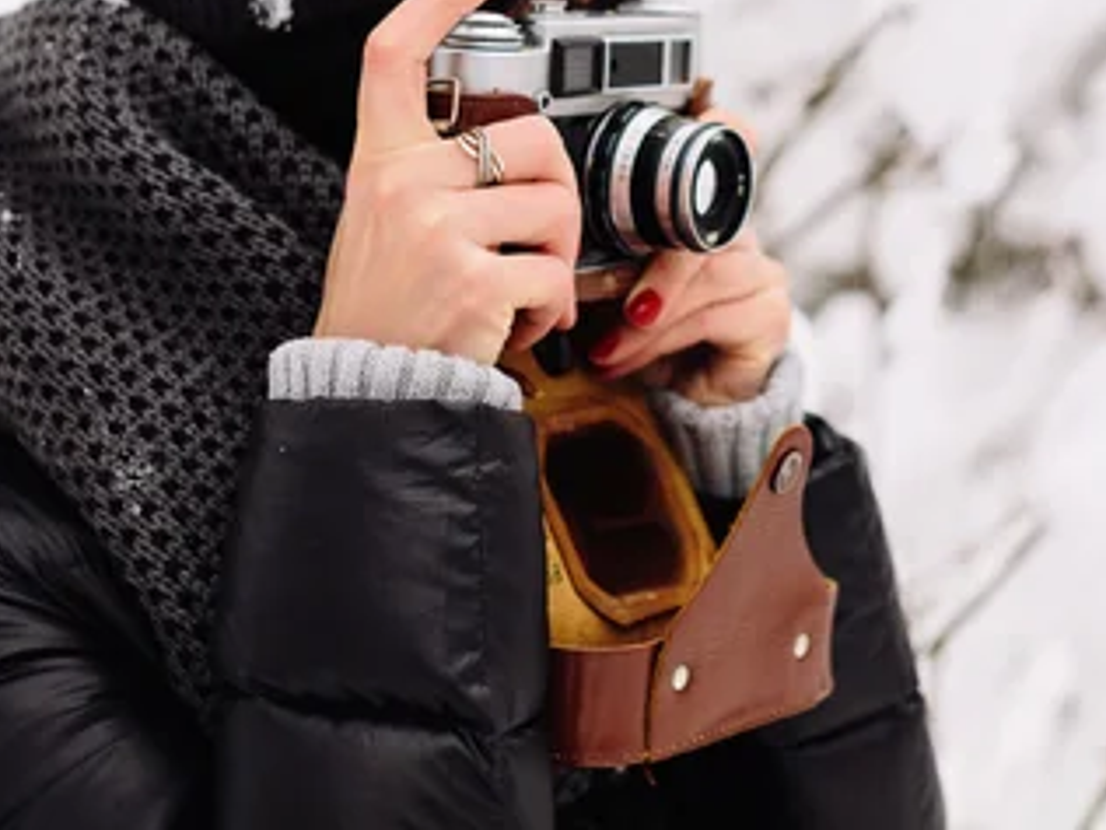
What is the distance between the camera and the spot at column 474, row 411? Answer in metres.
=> It's 0.932 metres away.
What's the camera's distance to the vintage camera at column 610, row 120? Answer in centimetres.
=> Around 103.1 centimetres.
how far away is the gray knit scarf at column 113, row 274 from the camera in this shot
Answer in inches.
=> 39.6 inches or so.
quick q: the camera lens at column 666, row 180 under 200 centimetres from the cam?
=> yes
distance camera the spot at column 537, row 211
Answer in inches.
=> Maybe 37.9 inches.
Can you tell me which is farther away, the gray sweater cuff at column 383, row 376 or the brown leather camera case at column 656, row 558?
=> Probably the brown leather camera case.
